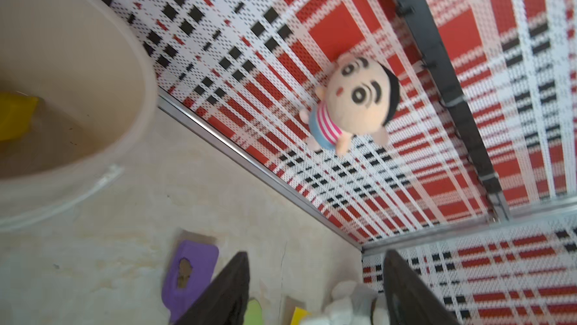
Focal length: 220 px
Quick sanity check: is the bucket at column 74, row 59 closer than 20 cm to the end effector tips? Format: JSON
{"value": false}
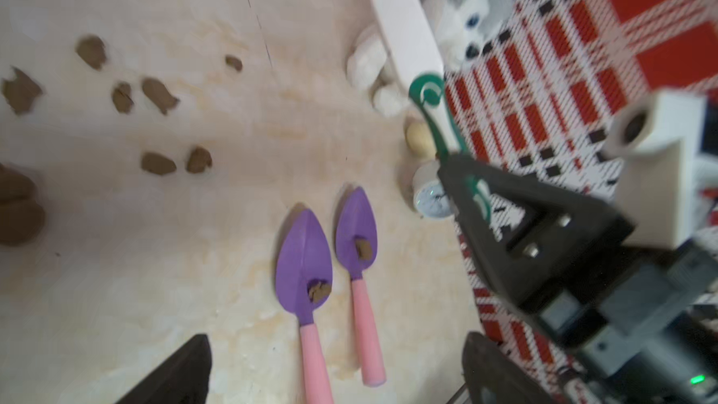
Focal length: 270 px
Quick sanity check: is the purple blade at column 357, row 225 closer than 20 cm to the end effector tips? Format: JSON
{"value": false}
